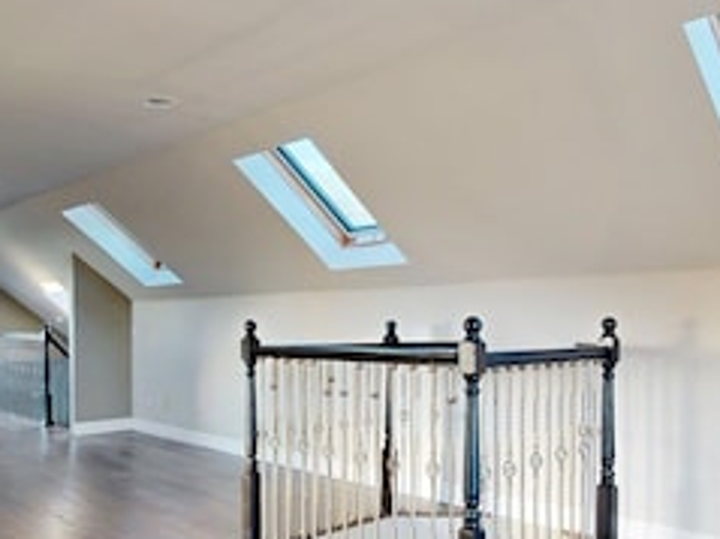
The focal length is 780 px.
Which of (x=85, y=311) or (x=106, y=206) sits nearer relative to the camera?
(x=106, y=206)

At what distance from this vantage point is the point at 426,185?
4.59 meters

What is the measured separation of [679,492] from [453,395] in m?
1.31

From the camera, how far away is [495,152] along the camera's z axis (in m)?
4.09

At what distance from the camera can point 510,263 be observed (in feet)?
16.3

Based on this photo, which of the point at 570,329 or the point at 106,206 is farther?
the point at 106,206

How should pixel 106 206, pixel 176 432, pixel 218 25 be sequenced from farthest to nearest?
pixel 176 432
pixel 106 206
pixel 218 25

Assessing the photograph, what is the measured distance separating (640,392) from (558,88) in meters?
1.86

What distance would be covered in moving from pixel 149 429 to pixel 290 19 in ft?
19.9

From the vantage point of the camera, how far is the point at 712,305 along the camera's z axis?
420 cm

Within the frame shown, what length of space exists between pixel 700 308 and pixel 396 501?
2323 millimetres

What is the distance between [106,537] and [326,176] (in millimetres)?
2809

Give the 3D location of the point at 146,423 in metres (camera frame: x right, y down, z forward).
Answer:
(-2.40, 1.72, 8.36)

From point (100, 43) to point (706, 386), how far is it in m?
3.45

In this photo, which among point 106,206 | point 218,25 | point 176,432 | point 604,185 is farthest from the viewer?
point 176,432

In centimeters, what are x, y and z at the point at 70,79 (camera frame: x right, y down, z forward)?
(-149, -96, 393)

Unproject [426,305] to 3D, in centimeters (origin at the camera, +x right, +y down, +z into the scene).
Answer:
(46, 28, 567)

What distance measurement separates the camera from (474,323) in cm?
333

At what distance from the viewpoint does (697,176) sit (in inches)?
144

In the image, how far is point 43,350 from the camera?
9.00 metres

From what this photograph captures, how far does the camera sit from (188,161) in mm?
5446

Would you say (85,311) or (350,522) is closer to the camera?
(350,522)

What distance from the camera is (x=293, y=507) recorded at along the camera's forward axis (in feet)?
16.7
